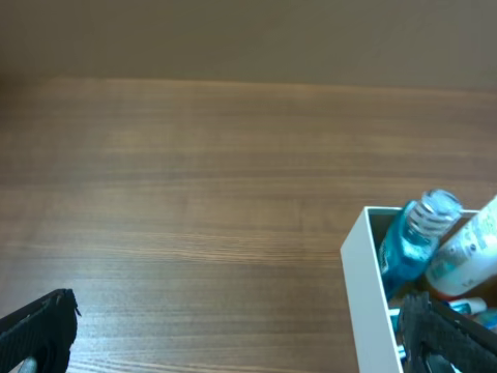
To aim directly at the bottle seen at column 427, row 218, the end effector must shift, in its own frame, down.
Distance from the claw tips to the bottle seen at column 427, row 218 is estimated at 23.8 cm.
